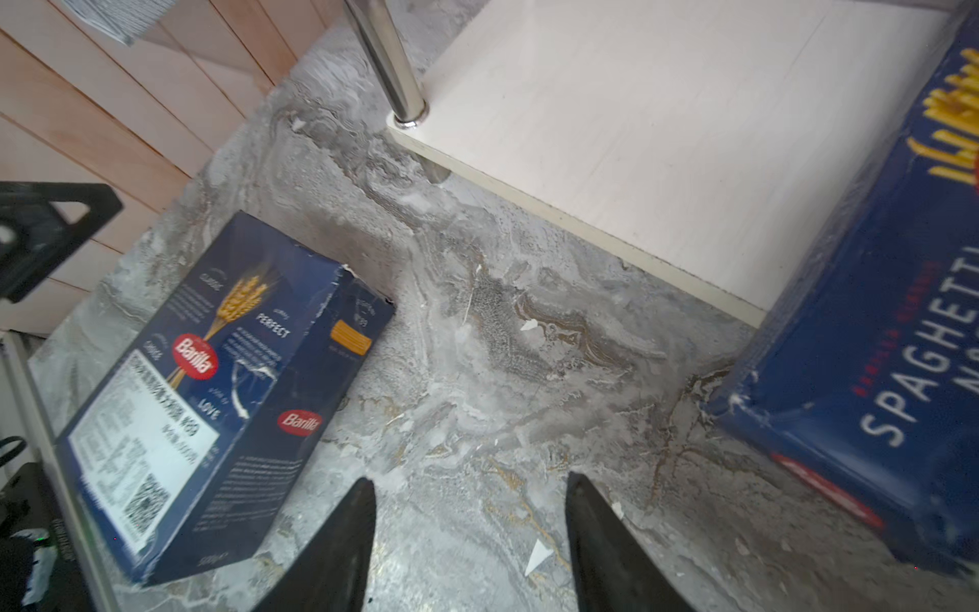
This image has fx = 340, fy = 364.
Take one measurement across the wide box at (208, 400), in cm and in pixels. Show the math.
True size ≈ 15.1 cm
Edge pixels: (131, 344), (301, 468)
Size in pixels = sqrt((301 - 131)^2 + (468 - 344)^2) = 210 px
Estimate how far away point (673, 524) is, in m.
0.18
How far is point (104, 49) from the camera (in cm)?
39.7
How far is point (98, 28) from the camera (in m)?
0.32
